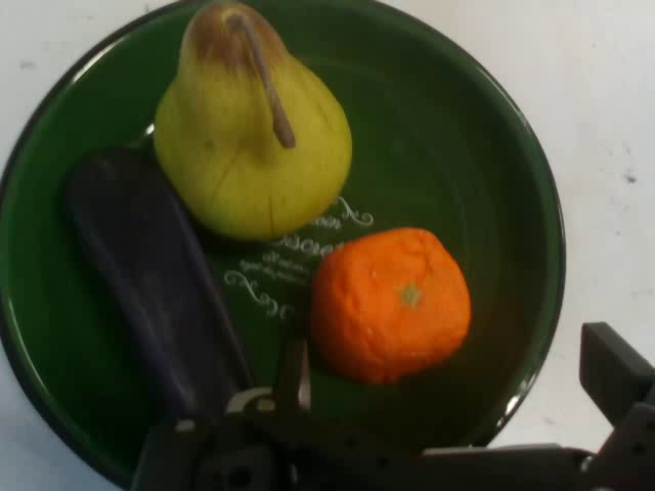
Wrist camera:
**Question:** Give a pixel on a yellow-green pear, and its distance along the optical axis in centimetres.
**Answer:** (251, 143), 21.3 centimeters

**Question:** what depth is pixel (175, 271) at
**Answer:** 22.2 centimeters

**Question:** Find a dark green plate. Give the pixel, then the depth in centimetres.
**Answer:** (481, 123), 27.5 centimeters

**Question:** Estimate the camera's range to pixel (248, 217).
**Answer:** 23.0 centimeters

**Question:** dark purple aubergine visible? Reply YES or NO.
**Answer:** YES

